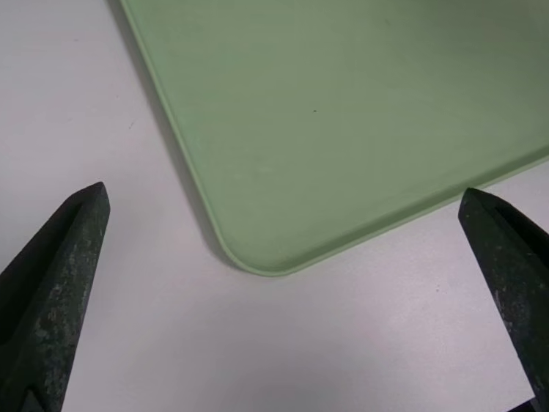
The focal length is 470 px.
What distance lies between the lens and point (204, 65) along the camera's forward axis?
0.292 metres

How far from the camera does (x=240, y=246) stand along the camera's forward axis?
0.286 m

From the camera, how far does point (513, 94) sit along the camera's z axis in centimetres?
33.1

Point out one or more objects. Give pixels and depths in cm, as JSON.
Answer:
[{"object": "tray", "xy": [365, 79], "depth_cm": 31.1}]

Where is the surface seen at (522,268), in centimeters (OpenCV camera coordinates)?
(5.0, 1.3, 9.8)

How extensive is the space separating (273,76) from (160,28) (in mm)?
75

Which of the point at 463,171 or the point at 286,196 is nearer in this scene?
the point at 286,196

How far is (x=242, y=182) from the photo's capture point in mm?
289

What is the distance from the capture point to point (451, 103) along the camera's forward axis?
322 millimetres

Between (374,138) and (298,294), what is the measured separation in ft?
0.363

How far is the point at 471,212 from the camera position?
12.0cm

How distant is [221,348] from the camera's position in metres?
0.280

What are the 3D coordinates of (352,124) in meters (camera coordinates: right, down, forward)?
(0.049, -0.052, 0.307)

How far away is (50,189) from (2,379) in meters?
0.226

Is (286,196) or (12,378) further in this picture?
(286,196)

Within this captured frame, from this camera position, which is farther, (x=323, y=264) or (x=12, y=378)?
(x=323, y=264)

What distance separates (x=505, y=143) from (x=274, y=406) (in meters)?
0.229

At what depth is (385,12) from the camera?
0.318 meters
